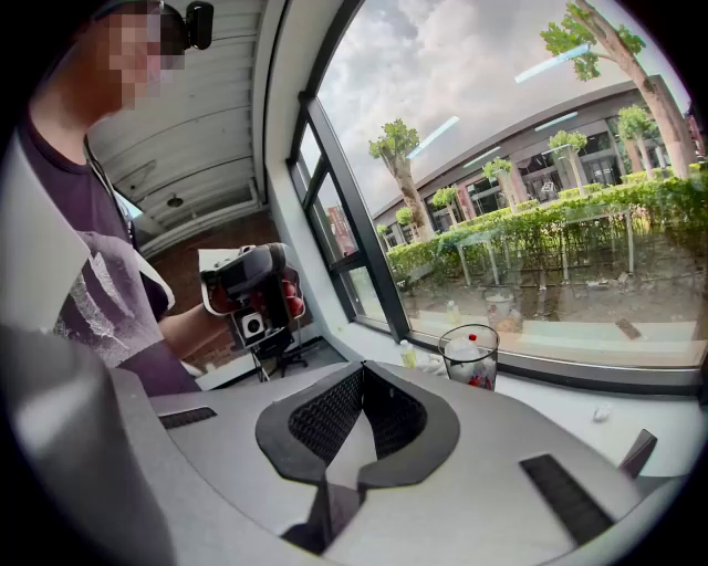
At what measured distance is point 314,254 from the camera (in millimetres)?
1647

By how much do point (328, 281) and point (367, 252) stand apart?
83.2 cm

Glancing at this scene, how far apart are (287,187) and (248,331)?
6.074 feet

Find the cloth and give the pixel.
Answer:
[430,363]

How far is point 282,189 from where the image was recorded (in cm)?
154.6

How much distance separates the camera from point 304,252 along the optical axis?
161.1cm

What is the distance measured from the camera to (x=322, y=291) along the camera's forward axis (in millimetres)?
1646

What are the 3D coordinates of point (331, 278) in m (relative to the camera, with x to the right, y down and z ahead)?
(-0.275, -0.007, 1.688)

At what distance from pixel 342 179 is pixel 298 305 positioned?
3.085 feet

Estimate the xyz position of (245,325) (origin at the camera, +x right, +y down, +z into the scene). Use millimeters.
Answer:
(-123, 51, 157)

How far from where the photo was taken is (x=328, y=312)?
1647 millimetres

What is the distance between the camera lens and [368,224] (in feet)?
3.139

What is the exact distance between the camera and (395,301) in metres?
1.009

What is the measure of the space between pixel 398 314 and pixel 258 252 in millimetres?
968

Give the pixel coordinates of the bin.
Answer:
(471, 355)

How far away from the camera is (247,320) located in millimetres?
159
